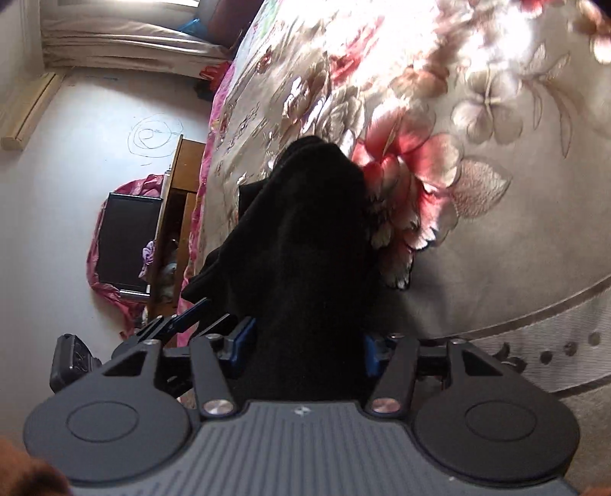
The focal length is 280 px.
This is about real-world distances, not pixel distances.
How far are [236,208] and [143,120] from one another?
2221mm

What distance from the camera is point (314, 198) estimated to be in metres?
0.124

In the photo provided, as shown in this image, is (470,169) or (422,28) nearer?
(470,169)

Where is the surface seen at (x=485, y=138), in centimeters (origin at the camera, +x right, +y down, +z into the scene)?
(8.1, -5.2, 9.8)

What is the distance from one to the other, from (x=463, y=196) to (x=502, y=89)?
0.187 feet

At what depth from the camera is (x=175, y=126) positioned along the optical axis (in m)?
2.077

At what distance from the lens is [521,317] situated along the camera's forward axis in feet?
0.258

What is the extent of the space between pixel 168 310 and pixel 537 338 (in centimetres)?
151.4

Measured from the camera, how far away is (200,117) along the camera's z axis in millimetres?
2209

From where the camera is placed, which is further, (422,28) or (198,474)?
(422,28)

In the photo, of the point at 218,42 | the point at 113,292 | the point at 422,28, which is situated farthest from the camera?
the point at 218,42

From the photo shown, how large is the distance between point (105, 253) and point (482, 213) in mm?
1931

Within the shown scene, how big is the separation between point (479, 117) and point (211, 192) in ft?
1.961

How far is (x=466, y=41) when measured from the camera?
0.101 m

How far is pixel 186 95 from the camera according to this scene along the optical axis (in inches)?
85.84

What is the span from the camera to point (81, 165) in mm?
1605

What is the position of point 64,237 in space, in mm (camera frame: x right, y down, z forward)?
(-1633, -127, 1455)

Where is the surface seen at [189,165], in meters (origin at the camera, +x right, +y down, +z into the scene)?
(-0.657, -0.527, 1.522)

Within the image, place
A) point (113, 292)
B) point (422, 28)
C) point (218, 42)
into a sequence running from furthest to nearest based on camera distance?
point (218, 42), point (113, 292), point (422, 28)

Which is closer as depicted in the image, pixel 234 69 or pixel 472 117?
pixel 472 117

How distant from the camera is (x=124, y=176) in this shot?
70.17 inches

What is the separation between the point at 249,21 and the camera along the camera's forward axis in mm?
1510

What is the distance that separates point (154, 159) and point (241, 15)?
4.280ft
